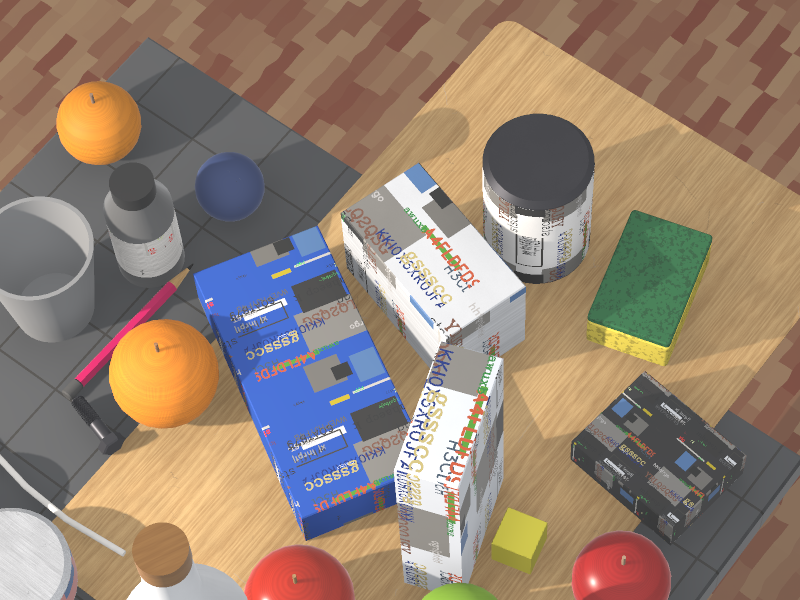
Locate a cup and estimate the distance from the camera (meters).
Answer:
(45, 265), 1.688 meters

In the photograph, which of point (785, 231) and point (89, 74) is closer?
point (785, 231)

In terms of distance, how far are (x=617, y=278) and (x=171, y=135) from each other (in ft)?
1.133

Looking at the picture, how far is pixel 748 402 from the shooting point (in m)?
2.489

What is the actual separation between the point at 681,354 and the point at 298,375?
26.2 cm

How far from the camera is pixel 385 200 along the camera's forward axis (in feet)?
5.336

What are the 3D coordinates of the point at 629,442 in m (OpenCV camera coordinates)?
(0.150, 0.093, 1.590)

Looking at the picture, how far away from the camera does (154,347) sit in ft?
5.227

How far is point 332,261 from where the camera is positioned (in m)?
1.651

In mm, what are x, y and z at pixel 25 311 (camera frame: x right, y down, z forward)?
(-249, 8, 1618)

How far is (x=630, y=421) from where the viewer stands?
159.7 cm

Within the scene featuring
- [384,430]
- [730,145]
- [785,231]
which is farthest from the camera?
[730,145]

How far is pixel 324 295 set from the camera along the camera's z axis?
5.378 feet

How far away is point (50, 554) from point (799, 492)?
1.078 meters

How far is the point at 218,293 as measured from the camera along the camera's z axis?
1.643 meters

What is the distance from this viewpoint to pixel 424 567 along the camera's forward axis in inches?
60.82

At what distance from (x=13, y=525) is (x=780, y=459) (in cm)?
50.5

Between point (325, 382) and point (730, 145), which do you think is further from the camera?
point (730, 145)
